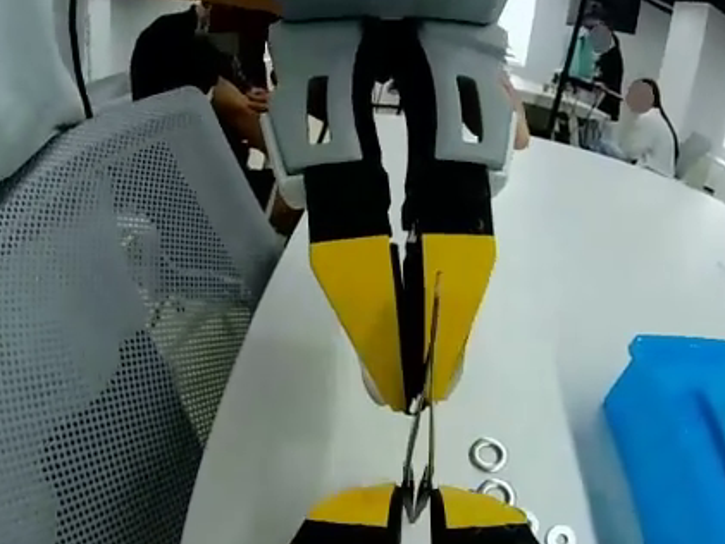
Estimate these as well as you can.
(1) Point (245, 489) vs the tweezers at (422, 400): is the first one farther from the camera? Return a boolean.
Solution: true
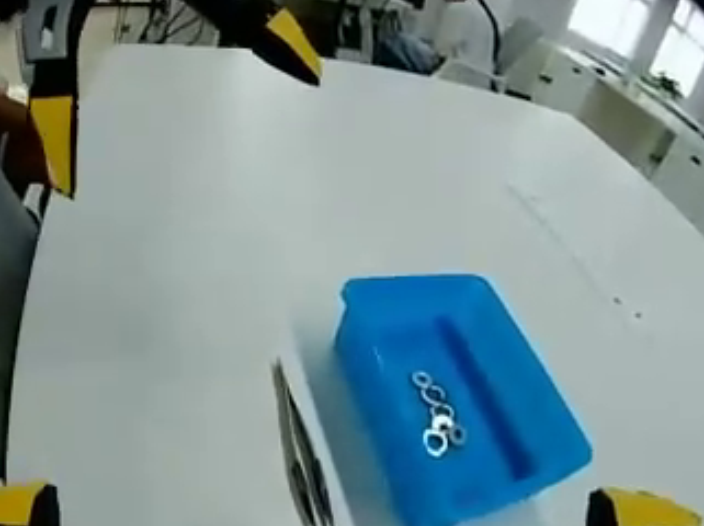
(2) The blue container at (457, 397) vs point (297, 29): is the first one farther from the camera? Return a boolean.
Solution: true
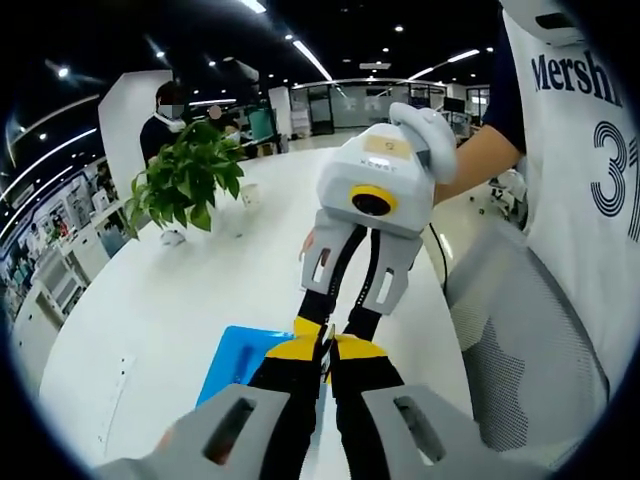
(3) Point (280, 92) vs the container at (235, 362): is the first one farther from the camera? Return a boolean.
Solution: true
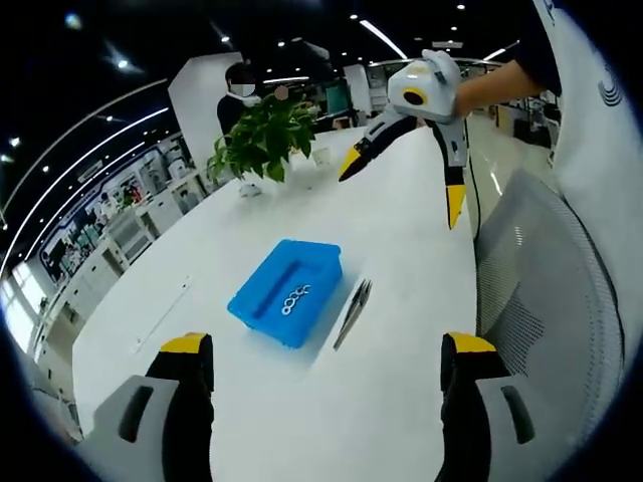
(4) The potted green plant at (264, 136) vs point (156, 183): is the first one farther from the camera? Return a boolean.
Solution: false
